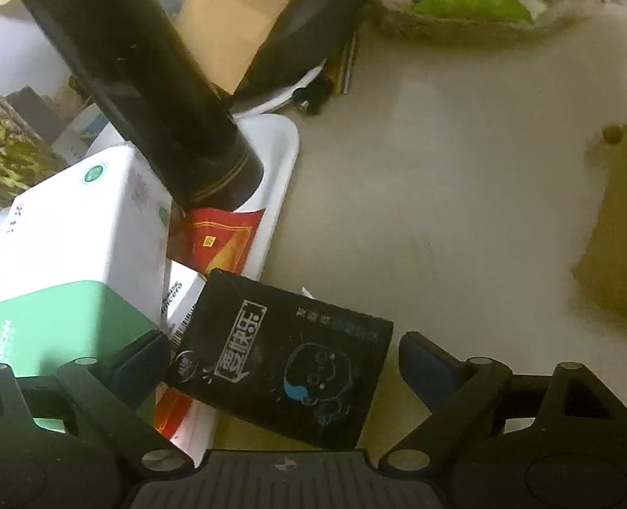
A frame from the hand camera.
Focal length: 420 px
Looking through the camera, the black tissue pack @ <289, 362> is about 14.4 centimeters away.
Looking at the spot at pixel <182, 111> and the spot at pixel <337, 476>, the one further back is the spot at pixel <182, 111>.
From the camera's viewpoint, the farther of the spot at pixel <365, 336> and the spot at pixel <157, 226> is the spot at pixel <157, 226>.
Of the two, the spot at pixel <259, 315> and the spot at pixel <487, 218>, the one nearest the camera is the spot at pixel <259, 315>.
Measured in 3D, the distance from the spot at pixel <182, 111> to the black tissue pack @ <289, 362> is 15.4 centimeters.
